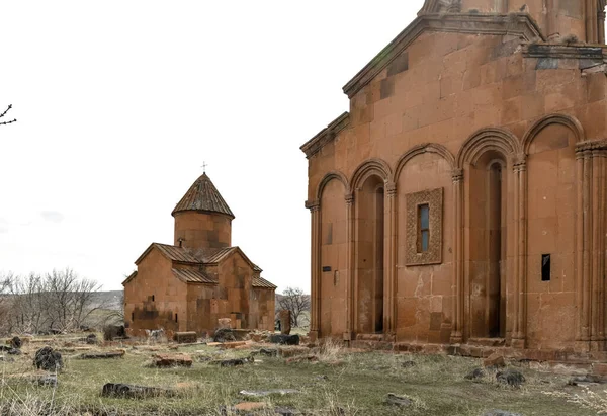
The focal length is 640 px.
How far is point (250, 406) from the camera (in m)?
6.633
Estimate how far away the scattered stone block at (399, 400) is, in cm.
719.5
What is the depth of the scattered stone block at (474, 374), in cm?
962.5
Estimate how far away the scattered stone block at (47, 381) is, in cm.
821.9
